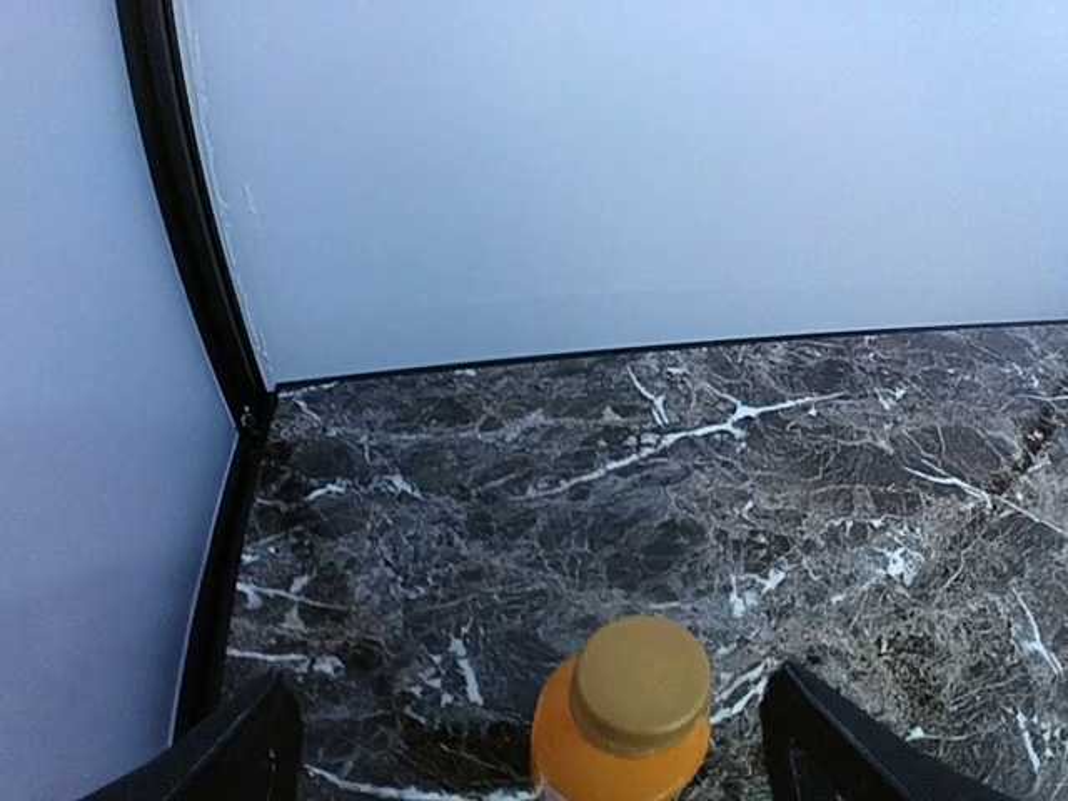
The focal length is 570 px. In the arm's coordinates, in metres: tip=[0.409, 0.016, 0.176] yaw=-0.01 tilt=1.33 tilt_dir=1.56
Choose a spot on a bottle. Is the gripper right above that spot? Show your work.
Bottle: at (621, 733)
Going straight down, the gripper lands: below the image
Gap right in the image ≈ 0.023 m
Gap up in the image ≈ 0.011 m
Image right, in the arm's axes = (cos(yaw), sin(yaw)) = (cos(-0.01), sin(-0.01)) = (1.000, -0.010)
Image up, in the arm's axes = (-sin(yaw), cos(yaw)) = (0.010, 1.000)
Move = gap right * image right + gap up * image up = 0.023 * (1.000, -0.010) + 0.011 * (0.010, 1.000) = (0.023, 0.011) m
New position = tip + move = (0.409, 0.016) + (0.023, 0.011) = (0.432, 0.027) m
Distance to move = sqrt(0.023^2 + 0.011^2) = 0.025 m
Lined up (within 0.02 m)? 0.025 >= 0.02, so no
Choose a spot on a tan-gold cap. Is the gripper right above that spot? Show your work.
Tan-gold cap: at (643, 671)
Going straight down, the gripper lands: below the image
Gap right in the image ≈ 0.031 m
Gap up in the image ≈ 0.028 m
Image right, in the arm's axes = (cos(yaw), sin(yaw)) = (cos(-0.01), sin(-0.01)) = (1.000, -0.010)
Image up, in the arm's axes = (-sin(yaw), cos(yaw)) = (0.010, 1.000)
Move = gap right * image right + gap up * image up = 0.031 * (1.000, -0.010) + 0.028 * (0.010, 1.000) = (0.031, 0.028) m
New position = tip + move = (0.409, 0.016) + (0.031, 0.028) = (0.440, 0.044) m
Distance to move = sqrt(0.031^2 + 0.028^2) = 0.042 m
Lined up (within 0.02 m)? 0.042 >= 0.02, so no
